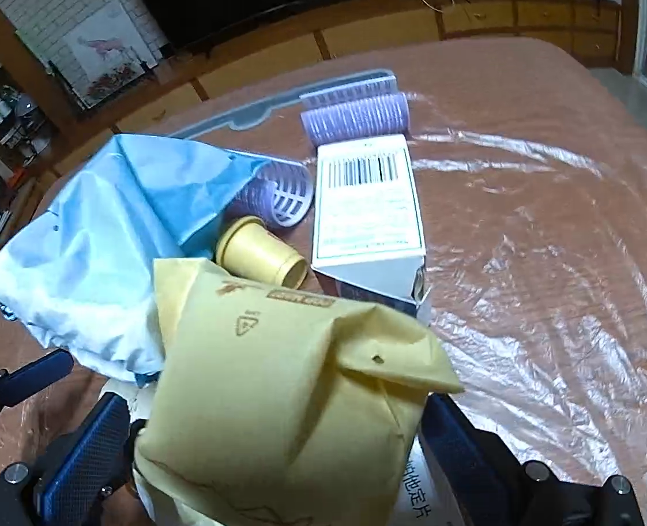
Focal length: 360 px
How far from the camera would you say the yellow paper bag at <290, 431> is?
A: 2.5 inches
B: 1.2 inches
A
Is point <275, 43> nearer to the camera than point <243, 382>, or the other way round?
A: point <275, 43>
B: point <243, 382>
B
How far into the scene is point <345, 29>, counting from the camera?
A: 50.0 inches
B: 106.7 inches
C: 73.0 inches
A
Would point <372, 245> be farther from the viewpoint than point <271, 443>?
A: No
B: Yes
B
how far away is point <176, 7> from the camera in this shot
A: 22.7 inches
B: 44.9 inches
C: 175.2 inches
D: 88.7 inches
B
